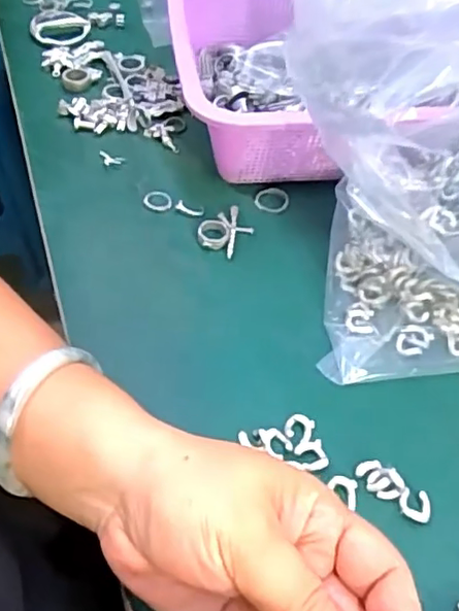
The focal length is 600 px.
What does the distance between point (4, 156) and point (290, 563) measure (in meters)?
0.94

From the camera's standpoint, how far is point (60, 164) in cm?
45.1

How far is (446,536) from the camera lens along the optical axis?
310 millimetres

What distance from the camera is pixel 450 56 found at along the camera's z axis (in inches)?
17.21

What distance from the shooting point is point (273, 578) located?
206 mm

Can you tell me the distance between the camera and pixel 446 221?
0.34 metres

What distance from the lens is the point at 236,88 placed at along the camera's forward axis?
481 millimetres

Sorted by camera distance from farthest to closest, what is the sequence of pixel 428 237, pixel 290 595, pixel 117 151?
pixel 117 151, pixel 428 237, pixel 290 595

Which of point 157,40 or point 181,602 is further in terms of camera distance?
point 157,40

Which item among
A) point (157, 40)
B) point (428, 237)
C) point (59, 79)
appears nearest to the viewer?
point (428, 237)

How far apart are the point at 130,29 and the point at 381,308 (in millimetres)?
390

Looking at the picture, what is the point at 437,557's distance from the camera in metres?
0.30

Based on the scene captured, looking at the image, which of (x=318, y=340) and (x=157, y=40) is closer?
(x=318, y=340)

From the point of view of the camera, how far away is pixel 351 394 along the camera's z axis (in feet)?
1.15

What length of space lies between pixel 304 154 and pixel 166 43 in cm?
22.9

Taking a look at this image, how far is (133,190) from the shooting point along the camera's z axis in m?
0.44

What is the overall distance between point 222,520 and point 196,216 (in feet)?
0.84

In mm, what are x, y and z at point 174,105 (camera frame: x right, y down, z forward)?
(-48, -172, 503)

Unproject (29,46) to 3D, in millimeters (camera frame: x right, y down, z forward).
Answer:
(-192, -248, 544)

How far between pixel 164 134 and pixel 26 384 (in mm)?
288

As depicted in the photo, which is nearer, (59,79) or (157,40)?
(59,79)

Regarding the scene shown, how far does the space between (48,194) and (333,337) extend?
0.743 ft

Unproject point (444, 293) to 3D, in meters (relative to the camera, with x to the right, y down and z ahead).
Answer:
(0.129, -0.009, 0.385)
